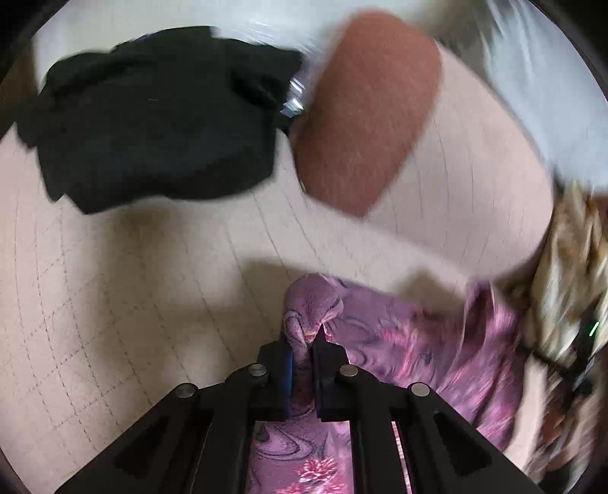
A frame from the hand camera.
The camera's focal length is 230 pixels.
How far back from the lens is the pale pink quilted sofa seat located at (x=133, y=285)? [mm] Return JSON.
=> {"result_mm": 119}
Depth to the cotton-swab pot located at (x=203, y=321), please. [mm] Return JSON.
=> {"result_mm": null}
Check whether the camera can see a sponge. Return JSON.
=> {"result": false}
